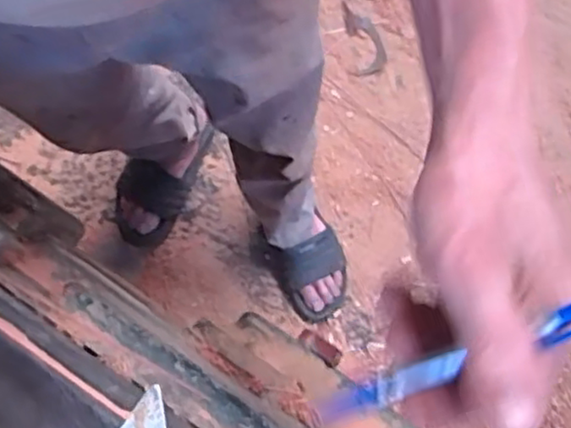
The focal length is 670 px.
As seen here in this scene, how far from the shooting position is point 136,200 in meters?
1.18

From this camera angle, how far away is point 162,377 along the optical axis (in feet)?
1.52

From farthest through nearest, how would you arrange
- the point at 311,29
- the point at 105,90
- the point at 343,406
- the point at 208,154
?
the point at 208,154 → the point at 105,90 → the point at 311,29 → the point at 343,406

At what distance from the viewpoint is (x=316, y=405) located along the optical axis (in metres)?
0.58

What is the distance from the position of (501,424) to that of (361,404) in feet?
1.23

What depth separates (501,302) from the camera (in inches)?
9.04

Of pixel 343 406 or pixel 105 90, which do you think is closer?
pixel 343 406

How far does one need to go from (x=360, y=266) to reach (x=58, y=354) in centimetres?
78.6

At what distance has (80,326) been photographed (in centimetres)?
47.4

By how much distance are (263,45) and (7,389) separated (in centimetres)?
36.1

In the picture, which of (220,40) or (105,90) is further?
(105,90)

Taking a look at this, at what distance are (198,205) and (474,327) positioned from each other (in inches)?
39.76

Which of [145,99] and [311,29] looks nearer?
[311,29]

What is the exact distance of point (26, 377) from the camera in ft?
1.40

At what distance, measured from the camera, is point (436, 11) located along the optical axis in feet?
0.94

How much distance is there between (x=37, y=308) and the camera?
47.6cm

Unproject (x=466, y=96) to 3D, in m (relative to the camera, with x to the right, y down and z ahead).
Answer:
(0.070, -0.045, 0.259)

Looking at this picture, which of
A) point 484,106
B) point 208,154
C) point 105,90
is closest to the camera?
point 484,106

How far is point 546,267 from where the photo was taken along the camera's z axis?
0.775 feet

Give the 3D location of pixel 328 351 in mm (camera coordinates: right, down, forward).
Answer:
(40, 126, 604)

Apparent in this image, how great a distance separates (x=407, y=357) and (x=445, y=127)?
9.5 centimetres

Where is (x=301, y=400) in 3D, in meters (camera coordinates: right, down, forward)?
(0.015, 0.166, 0.586)

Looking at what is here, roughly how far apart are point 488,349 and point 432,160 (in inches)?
3.05
